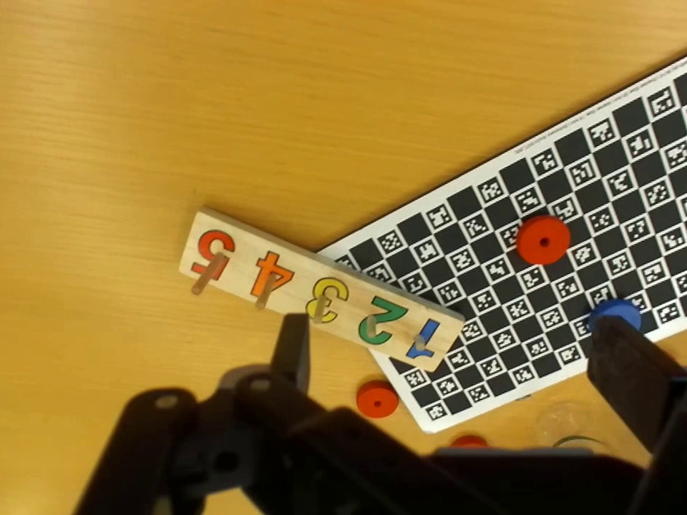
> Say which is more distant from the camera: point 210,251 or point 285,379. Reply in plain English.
Point 210,251, by depth.
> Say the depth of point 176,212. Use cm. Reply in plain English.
It's roughly 38.6 centimetres from the lens.
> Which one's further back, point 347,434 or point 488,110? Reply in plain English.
Point 488,110 is the more distant one.
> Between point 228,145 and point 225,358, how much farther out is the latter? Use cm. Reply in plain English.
Around 8.6 centimetres, I think.
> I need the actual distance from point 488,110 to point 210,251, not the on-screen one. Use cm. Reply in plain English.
Close to 21.8 centimetres.
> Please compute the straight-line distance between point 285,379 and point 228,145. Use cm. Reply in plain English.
Close to 27.2 centimetres.
